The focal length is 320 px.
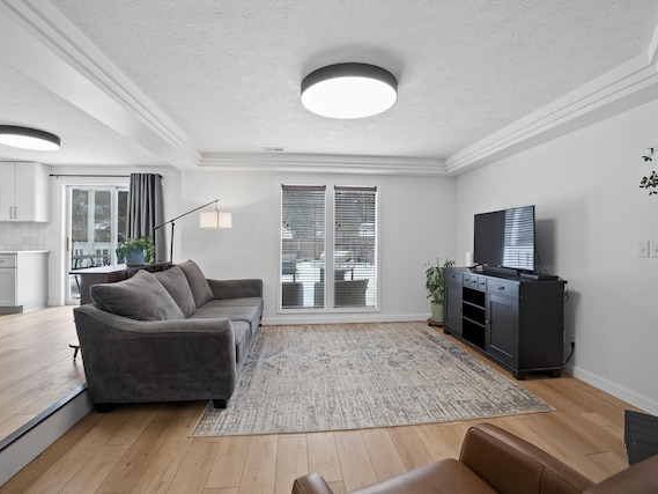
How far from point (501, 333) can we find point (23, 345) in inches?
194

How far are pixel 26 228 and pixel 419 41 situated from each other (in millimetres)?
6503

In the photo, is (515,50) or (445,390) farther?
(445,390)

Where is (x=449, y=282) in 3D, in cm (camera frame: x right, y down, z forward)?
(160, 48, 424)

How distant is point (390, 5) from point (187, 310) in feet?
9.96

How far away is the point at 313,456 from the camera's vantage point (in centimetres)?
185

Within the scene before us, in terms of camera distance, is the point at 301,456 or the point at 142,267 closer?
the point at 301,456

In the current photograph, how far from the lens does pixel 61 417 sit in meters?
2.01

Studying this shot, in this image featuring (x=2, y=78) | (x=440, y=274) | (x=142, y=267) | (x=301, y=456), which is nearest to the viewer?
(x=301, y=456)

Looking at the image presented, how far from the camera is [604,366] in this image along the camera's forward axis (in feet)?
8.84

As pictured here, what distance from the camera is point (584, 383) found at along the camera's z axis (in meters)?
2.82

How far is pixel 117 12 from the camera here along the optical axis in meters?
1.69

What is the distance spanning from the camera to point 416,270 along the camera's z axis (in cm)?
503

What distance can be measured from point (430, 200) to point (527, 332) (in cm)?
265

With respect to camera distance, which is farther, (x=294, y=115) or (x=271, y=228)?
(x=271, y=228)

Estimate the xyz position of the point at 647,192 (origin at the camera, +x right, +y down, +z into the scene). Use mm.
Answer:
(2360, -403, 2383)

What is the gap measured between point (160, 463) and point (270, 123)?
2929 millimetres

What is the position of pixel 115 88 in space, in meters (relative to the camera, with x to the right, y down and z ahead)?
(-1.57, -1.16, 2.31)

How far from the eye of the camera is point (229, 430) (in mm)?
2073

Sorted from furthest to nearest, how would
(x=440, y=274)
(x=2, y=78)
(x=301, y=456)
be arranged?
1. (x=440, y=274)
2. (x=2, y=78)
3. (x=301, y=456)

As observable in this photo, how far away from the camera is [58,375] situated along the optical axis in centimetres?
256

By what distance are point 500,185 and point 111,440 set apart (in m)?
4.51

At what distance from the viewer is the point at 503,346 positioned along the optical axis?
309 cm
